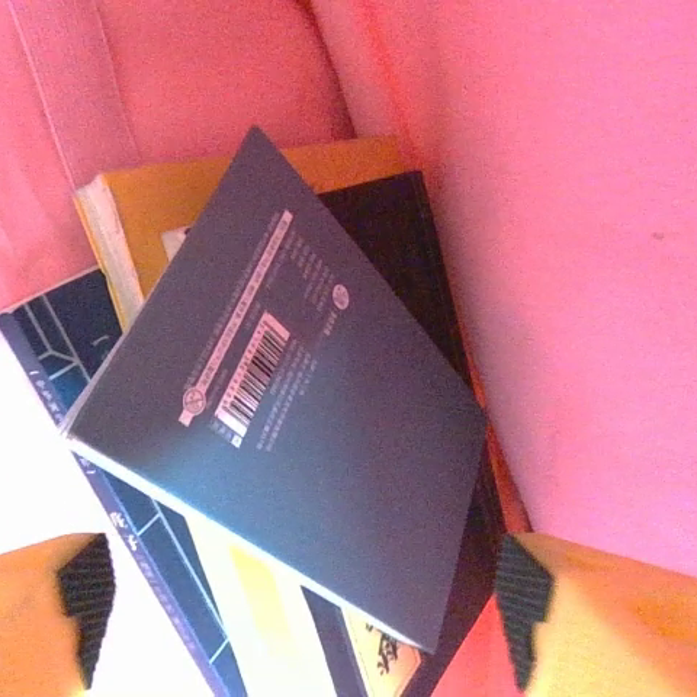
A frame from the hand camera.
Q1. In a mirror-image copy of the picture, is the navy book at (51, 341) farther right than the grey book at (285, 421)?
A1. yes

Q2. To push the yellow book at (161, 204) closer to the navy book at (51, 341), which way in the camera image should the gripper shove it, right or left?
A2. left

Q3. With the origin at the grey book at (285, 421) and x increasing to the right in the image, is the yellow book at (161, 204)'s x coordinate negative or positive?
A3. negative

